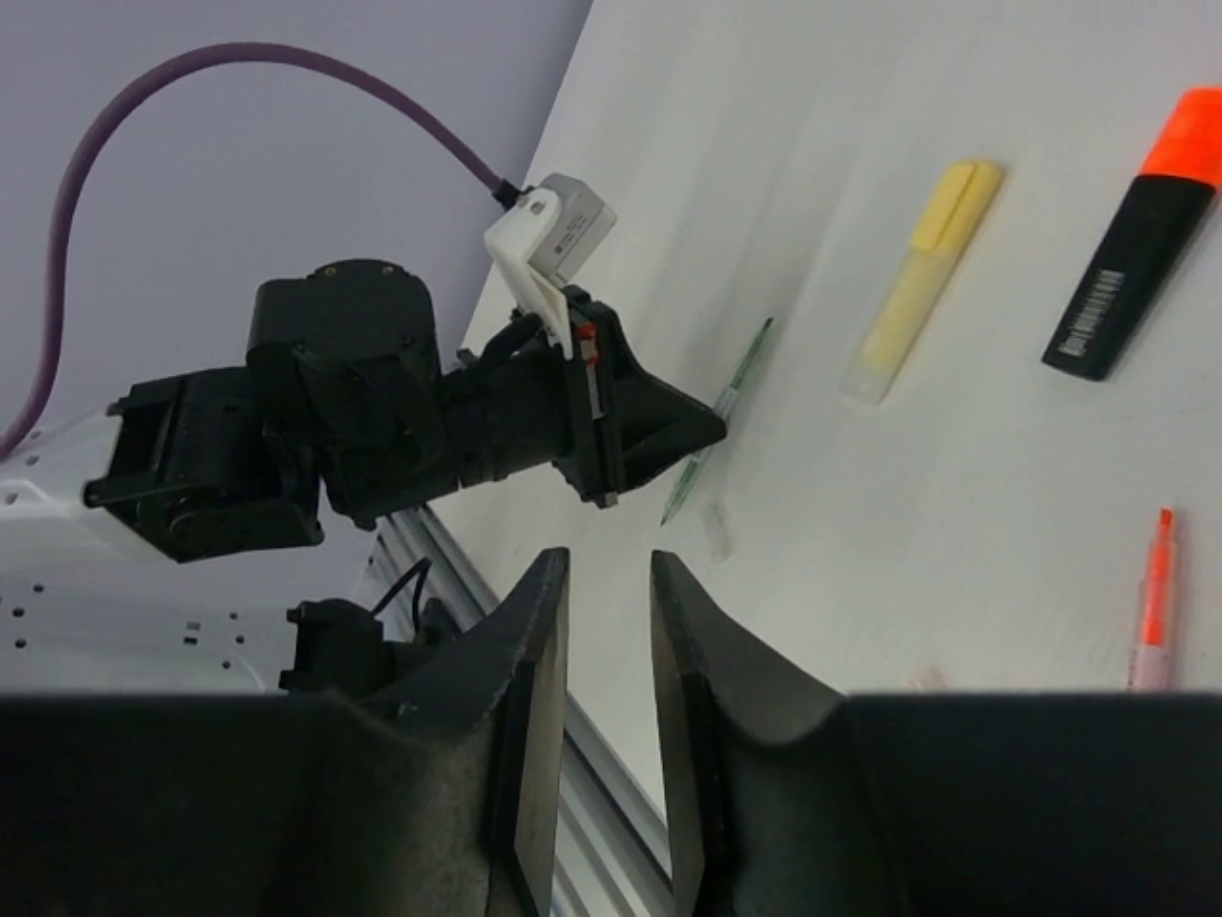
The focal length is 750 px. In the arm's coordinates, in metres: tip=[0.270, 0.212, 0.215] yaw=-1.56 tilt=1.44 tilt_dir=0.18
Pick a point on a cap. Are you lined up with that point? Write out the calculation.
Cap: pixel (1186, 151)
Where the gripper would land if lowered straight down: (1069, 685)
Error right in the picture ≈ 0.096 m
Error up in the picture ≈ 0.164 m
Picture right, in the arm's axes = (cos(yaw), sin(yaw)) = (cos(-1.56), sin(-1.56)) = (0.011, -1.000)
Picture up, in the arm's axes = (-sin(yaw), cos(yaw)) = (1.000, 0.011)
Move = error right · picture right + error up · picture up = 0.096 · (0.011, -1.000) + 0.164 · (1.000, 0.011) = (0.165, -0.094) m
Target = tip + move = (0.270, 0.212) + (0.165, -0.094) = (0.435, 0.118) m
Length of the move = √(0.165² + (-0.094)²) = 0.190 m
Lined up (within 0.02 m)? 0.190 ≥ 0.02, so no
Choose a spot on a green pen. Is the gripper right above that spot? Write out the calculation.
Green pen: pixel (722, 409)
Where the gripper would land if lowered straight down: (1069, 685)
Error right in the picture ≈ -0.143 m
Error up in the picture ≈ 0.183 m
Picture right, in the arm's axes = (cos(yaw), sin(yaw)) = (cos(-1.56), sin(-1.56)) = (0.011, -1.000)
Picture up, in the arm's axes = (-sin(yaw), cos(yaw)) = (1.000, 0.011)
Move = error right · picture right + error up · picture up = -0.143 · (0.011, -1.000) + 0.183 · (1.000, 0.011) = (0.181, 0.145) m
Target = tip + move = (0.270, 0.212) + (0.181, 0.145) = (0.451, 0.357) m
Length of the move = √(0.181² + 0.145²) = 0.232 m
Lined up (within 0.02 m)? 0.232 ≥ 0.02, so no
